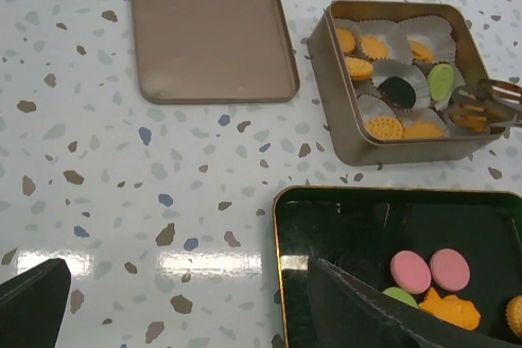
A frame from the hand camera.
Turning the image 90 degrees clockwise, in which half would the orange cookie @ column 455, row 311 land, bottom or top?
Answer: Bottom
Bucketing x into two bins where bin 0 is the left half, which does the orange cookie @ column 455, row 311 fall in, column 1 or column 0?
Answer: Column 1
